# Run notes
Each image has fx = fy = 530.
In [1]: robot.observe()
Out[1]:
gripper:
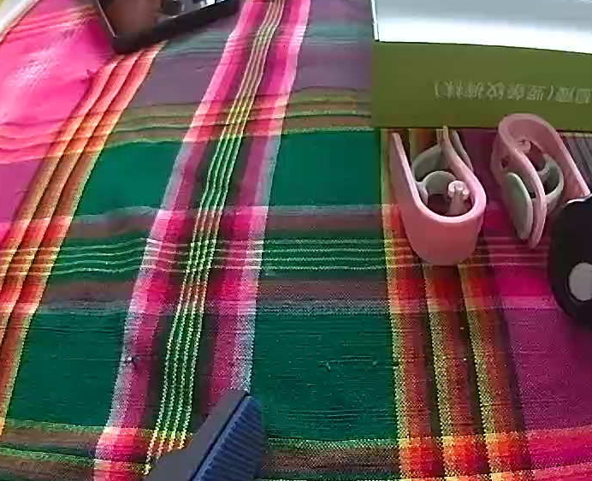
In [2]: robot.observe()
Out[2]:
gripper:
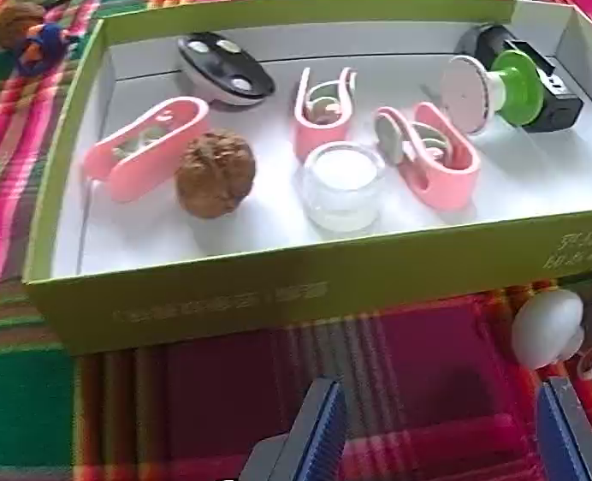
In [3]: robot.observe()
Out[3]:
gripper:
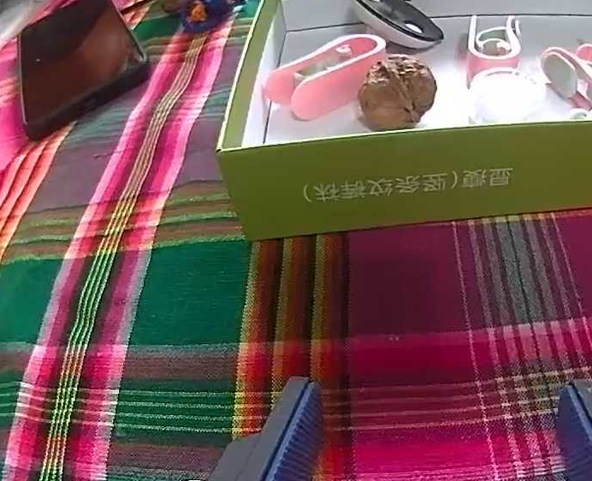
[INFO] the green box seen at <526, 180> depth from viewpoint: 14.0 cm
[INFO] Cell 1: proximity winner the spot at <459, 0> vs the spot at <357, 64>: The spot at <357, 64>
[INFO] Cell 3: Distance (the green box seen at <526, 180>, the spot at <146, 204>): 13.3 cm
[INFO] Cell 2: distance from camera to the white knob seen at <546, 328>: 13.0 cm
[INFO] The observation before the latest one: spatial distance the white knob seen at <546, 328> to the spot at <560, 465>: 5.5 cm
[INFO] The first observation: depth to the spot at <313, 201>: 17.1 cm
